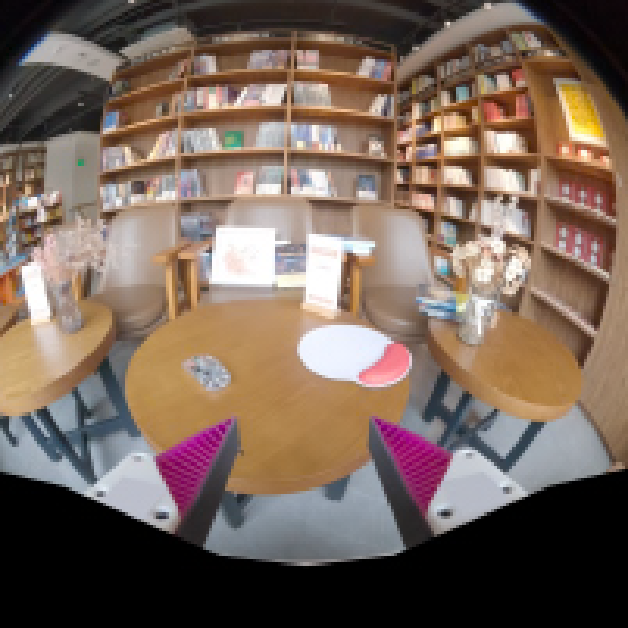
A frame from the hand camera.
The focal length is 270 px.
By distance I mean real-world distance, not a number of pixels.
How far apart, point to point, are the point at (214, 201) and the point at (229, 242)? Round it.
around 125 centimetres
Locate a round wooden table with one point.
(254, 392)
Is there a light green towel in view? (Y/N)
N
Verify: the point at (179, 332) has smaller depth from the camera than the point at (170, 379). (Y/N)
N
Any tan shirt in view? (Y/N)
N
